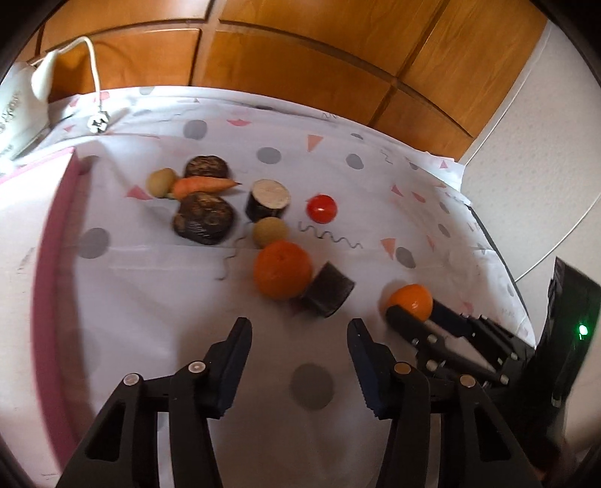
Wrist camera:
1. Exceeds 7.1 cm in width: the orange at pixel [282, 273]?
no
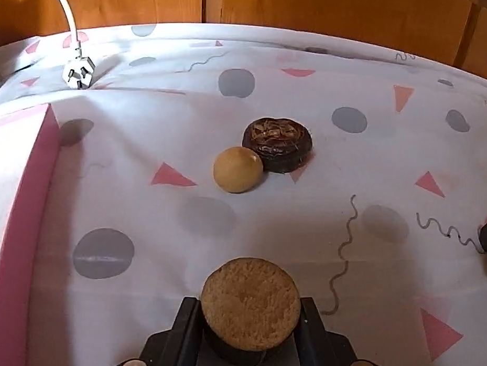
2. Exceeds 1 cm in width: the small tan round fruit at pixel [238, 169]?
yes
